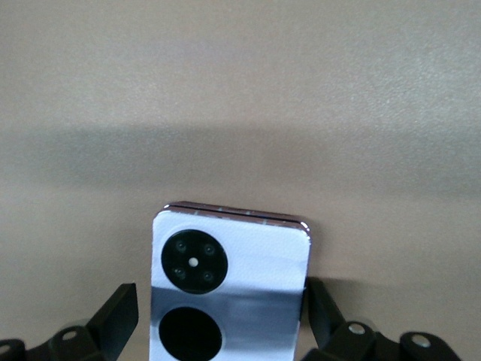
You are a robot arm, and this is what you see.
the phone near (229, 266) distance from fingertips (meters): 0.04
